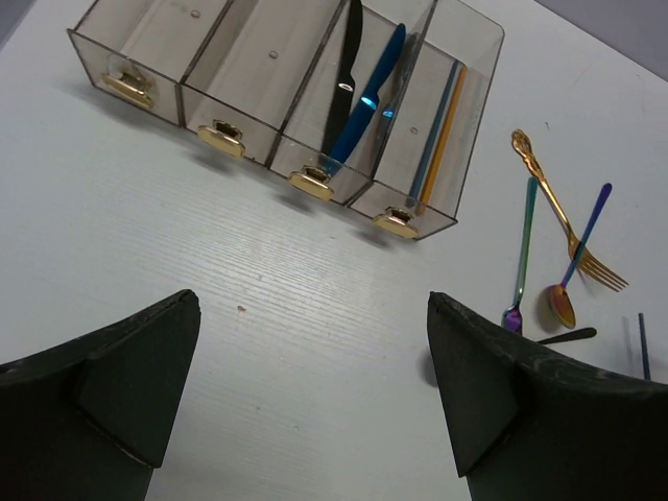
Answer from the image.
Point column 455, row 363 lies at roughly 11.5 centimeters from the camera.
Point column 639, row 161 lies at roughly 51.2 centimeters from the camera.
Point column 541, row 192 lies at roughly 45.4 centimeters from the camera.
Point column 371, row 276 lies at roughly 37.4 centimeters from the camera.
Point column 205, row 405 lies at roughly 31.2 centimeters from the camera.
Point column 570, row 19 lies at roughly 52.7 centimeters from the camera.
